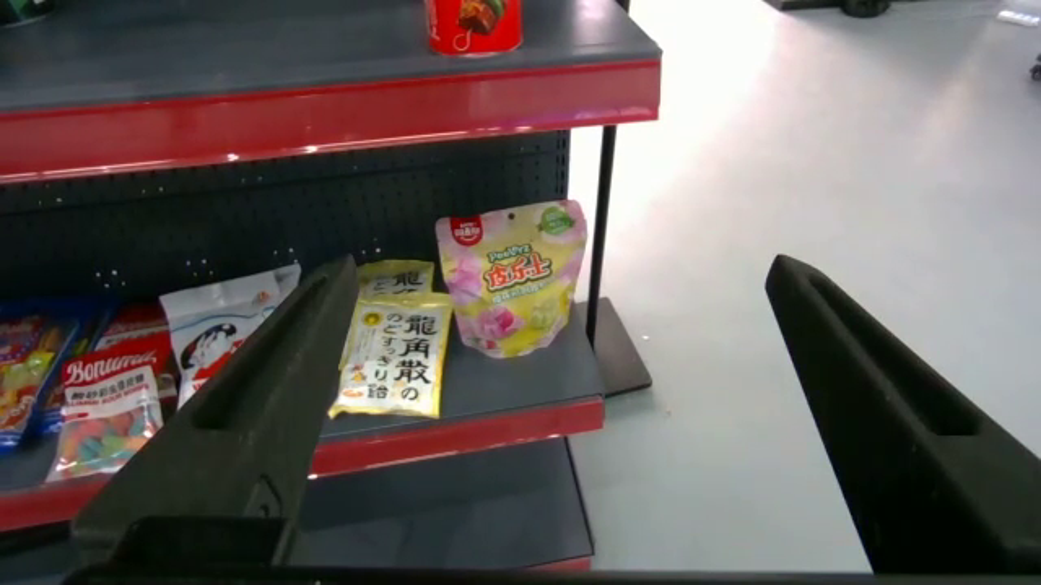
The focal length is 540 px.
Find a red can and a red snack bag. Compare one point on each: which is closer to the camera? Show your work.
Red can: at (475, 26), depth ≈ 34.6 cm
Red snack bag: at (114, 381), depth ≈ 64.7 cm
Compare the depths: 34.6 < 64.7
Answer: red can
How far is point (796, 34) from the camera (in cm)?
269.4
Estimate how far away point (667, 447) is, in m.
1.244
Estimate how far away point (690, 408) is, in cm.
131.2
